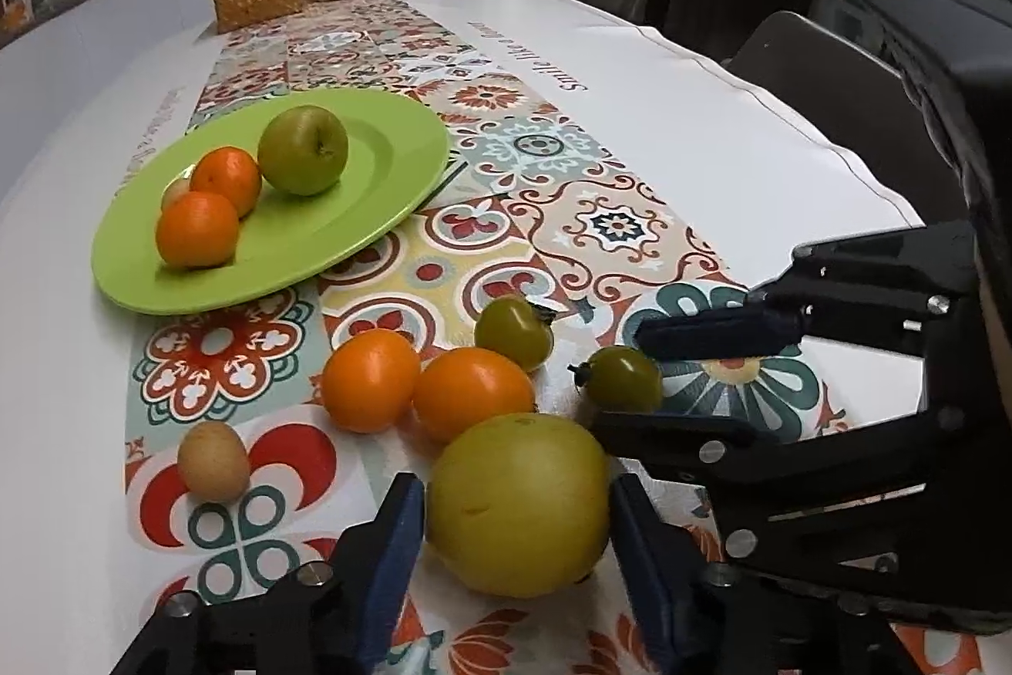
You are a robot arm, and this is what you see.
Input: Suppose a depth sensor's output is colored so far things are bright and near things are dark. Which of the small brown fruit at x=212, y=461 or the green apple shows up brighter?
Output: the green apple
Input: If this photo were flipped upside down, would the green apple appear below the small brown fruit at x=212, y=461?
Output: yes
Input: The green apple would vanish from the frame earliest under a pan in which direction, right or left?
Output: right
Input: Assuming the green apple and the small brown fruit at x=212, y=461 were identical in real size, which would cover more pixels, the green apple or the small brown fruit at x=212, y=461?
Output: the small brown fruit
